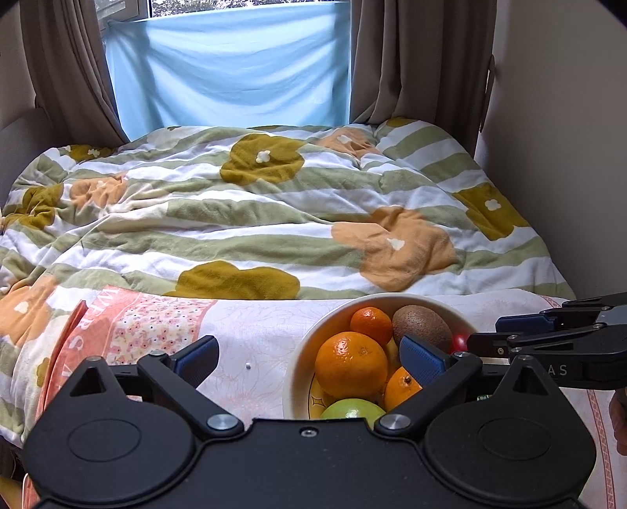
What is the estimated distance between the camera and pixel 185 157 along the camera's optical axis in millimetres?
898

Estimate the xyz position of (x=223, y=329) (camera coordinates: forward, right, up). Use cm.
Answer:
(28.9, -8.9, -6.0)

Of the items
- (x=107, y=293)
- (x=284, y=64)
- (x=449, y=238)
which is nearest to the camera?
(x=107, y=293)

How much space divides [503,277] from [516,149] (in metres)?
0.703

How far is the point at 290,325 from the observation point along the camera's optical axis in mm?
297

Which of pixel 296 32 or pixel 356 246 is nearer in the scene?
pixel 356 246

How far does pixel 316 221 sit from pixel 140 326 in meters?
0.489

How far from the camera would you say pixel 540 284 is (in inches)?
19.79

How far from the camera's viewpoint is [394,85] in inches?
35.45

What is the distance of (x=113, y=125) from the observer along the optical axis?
1.059 metres

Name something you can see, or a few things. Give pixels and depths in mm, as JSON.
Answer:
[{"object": "small mandarin", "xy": [371, 325], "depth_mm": 247}, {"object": "cream bowl", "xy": [297, 368], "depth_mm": 227}, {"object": "green apple", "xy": [353, 409], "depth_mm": 183}, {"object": "kiwi", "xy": [421, 325], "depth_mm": 239}, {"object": "small red fruit", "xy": [459, 343], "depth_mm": 239}, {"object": "rumpled quilt", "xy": [274, 204], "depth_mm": 714}]

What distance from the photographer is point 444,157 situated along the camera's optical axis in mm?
858

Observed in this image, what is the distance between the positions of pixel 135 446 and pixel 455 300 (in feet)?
1.159

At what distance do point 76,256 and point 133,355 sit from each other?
0.611m

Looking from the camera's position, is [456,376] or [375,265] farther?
[375,265]

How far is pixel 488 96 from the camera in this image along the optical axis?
926 millimetres

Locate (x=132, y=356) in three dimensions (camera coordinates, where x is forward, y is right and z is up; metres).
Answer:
(0.259, -0.186, -0.090)

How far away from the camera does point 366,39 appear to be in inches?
32.25
